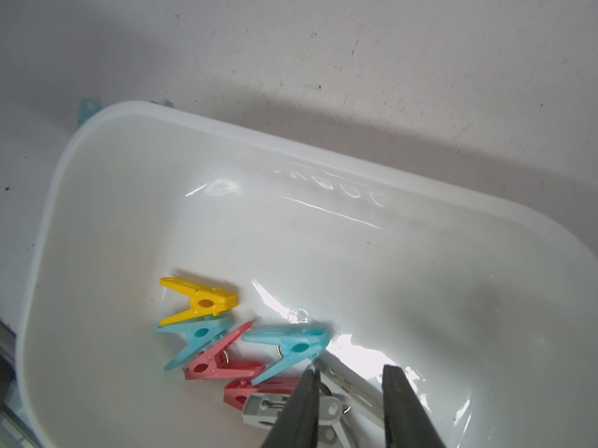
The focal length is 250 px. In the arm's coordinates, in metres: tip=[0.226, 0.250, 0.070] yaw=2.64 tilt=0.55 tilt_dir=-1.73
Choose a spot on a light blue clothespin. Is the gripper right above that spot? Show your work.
Light blue clothespin: at (300, 342)
Spot straight below the gripper: (356, 325)
Error right in the image ≈ -0.034 m
Error up in the image ≈ -0.011 m
Image right, in the arm's axes = (cos(yaw), sin(yaw)) = (cos(2.64), sin(2.64)) = (-0.877, 0.481)
Image up, in the arm's axes = (-sin(yaw), cos(yaw)) = (-0.481, -0.877)
Move = error right × image right + error up × image up = -0.034 × (-0.877, 0.481) + (-0.011) × (-0.481, -0.877) = (0.035, -0.007) m
New position = tip + move = (0.226, 0.250) + (0.035, -0.007) = (0.261, 0.243) m
Length of the move = √(0.035² + (-0.007)²) = 0.036 m
Lined up (within 0.02 m)? 0.036 ≥ 0.02, so no
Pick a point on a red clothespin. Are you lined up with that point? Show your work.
Red clothespin: at (210, 364)
Spot straight below the gripper: (356, 325)
Error right in the image ≈ -0.095 m
Error up in the image ≈ -0.028 m
Image right, in the arm's axes = (cos(yaw), sin(yaw)) = (cos(2.64), sin(2.64)) = (-0.877, 0.481)
Image up, in the arm's axes = (-sin(yaw), cos(yaw)) = (-0.481, -0.877)
Move = error right × image right + error up × image up = -0.095 × (-0.877, 0.481) + (-0.028) × (-0.481, -0.877) = (0.097, -0.021) m
New position = tip + move = (0.226, 0.250) + (0.097, -0.021) = (0.323, 0.229) m
Length of the move = √(0.097² + (-0.021)²) = 0.099 m
Lined up (within 0.02 m)? 0.099 ≥ 0.02, so no
